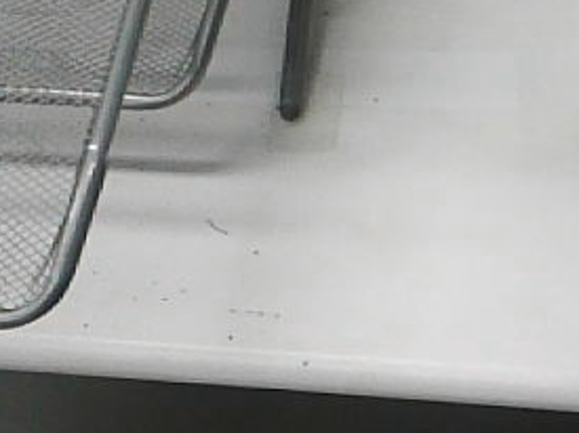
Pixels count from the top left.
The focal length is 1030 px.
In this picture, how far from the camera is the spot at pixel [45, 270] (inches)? Close to 12.1 inches.
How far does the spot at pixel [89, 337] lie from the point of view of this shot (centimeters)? Roughly 41.9 centimeters from the viewpoint.
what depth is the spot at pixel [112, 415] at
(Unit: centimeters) 116.4 centimeters, roughly.
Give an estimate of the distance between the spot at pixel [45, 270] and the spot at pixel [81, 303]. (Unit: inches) Somewhere around 4.8 inches.
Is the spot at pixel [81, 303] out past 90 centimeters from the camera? Nope.
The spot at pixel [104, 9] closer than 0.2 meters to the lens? Nope.
